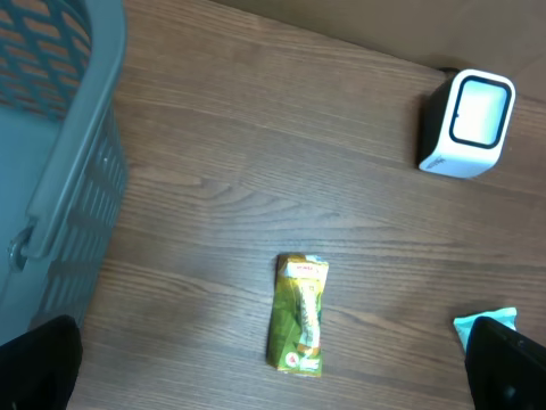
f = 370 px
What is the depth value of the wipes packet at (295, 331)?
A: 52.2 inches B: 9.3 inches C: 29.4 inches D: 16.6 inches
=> D
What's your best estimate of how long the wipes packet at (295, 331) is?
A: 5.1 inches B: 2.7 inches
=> A
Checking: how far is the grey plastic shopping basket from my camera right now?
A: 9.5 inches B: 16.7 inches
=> B
